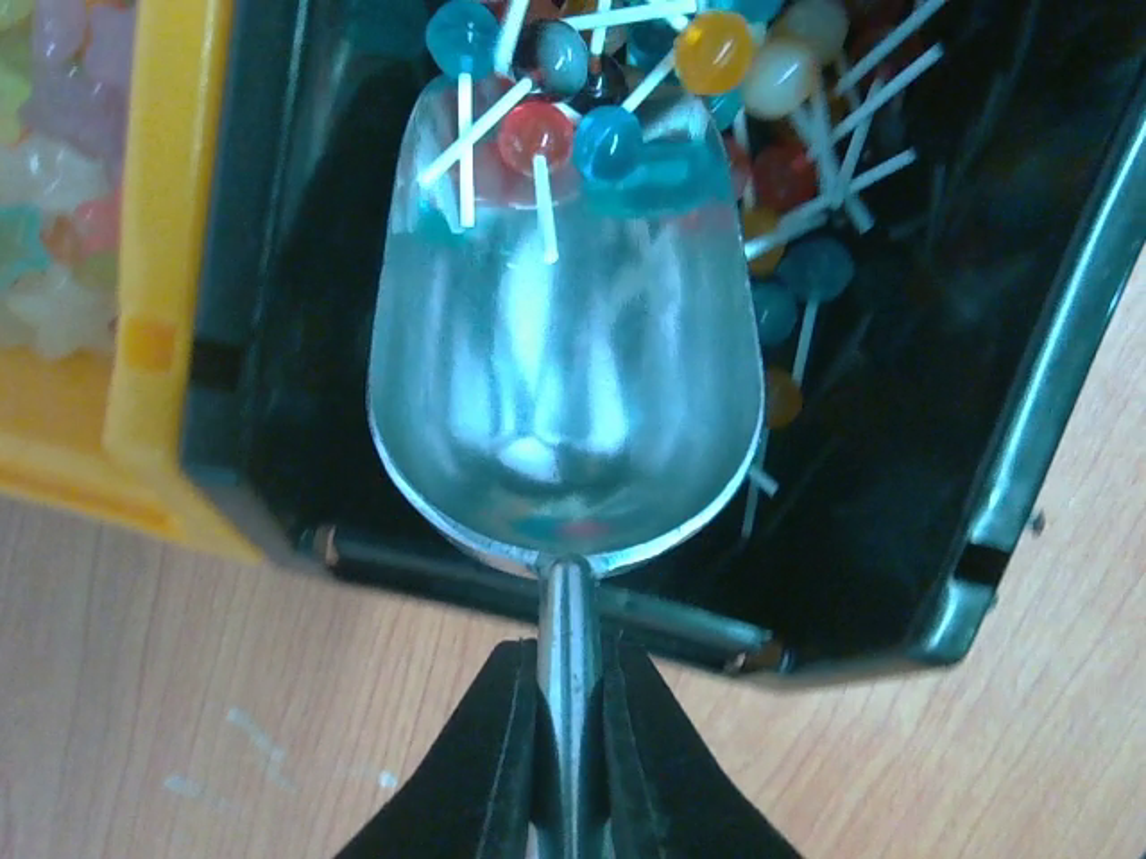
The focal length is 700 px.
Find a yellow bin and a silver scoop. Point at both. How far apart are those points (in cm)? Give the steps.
Yellow bin: pixel (74, 416), depth ≈ 14.5 cm
Silver scoop: pixel (566, 410), depth ≈ 11.4 cm
Gap in the image plane ≈ 10.3 cm
Depth gap = 14.5 − 11.4 = 3.1 cm
Total distance = √(gap in the image plane² + depth gap²) = √(10.3² + 3.1²) = 10.8 cm
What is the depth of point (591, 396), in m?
0.116
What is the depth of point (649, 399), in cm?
11.6
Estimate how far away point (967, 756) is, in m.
0.195
